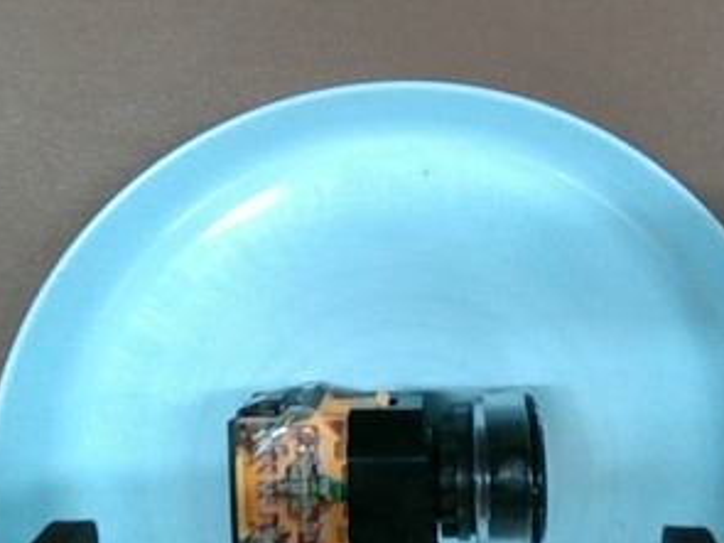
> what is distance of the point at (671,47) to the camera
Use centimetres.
Roughly 22.5 centimetres from the viewpoint.
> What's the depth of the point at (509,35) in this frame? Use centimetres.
I'd say 22.6 centimetres.
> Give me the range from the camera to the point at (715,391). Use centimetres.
That's 22.0 centimetres.
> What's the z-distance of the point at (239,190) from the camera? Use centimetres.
22.0 centimetres, roughly.
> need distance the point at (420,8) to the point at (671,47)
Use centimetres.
6.2 centimetres
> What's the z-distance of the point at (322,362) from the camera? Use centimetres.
I'd estimate 22.8 centimetres.
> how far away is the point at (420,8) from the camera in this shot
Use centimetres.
About 22.6 centimetres.
